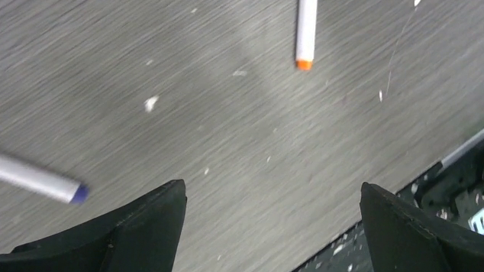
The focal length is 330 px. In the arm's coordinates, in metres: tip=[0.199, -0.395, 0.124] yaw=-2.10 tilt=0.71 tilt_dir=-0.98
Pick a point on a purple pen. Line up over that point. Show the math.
Purple pen: pixel (15, 171)
Going straight down, the gripper lands at: (223, 142)
Gap right in the image ≈ -0.131 m
Gap up in the image ≈ -0.007 m
Image right, in the arm's axes = (cos(yaw), sin(yaw)) = (cos(-2.10), sin(-2.10)) = (-0.505, -0.863)
Image up, in the arm's axes = (-sin(yaw), cos(yaw)) = (0.863, -0.505)
Move = gap right × image right + gap up × image up = -0.131 × (-0.505, -0.863) + (-0.007) × (0.863, -0.505) = (0.060, 0.117) m
Goal = tip + move = (0.199, -0.395) + (0.060, 0.117) = (0.259, -0.278) m
Distance to move = √(0.060² + 0.117²) = 0.131 m
Lined up before the move (within 0.02 m)? 0.131 ≥ 0.02, so no
